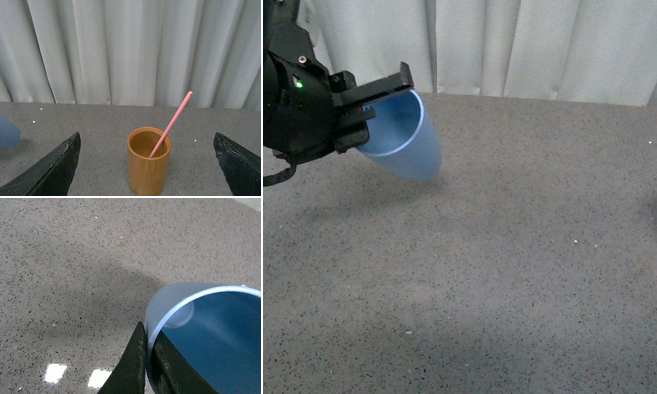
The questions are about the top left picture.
Along the camera's viewing axis, the holder @ (x=148, y=175) is 29cm out.
The distance from the camera to the spot at (x=205, y=158) is 43cm.
The estimated depth of the chopstick @ (x=170, y=122) from the camera is 30cm.
The spot at (x=184, y=119) is at a depth of 57cm.
distance from the holder @ (x=148, y=175) to the chopstick @ (x=170, y=122) is roughly 10cm
The distance from the camera to the spot at (x=46, y=72) is 59cm.
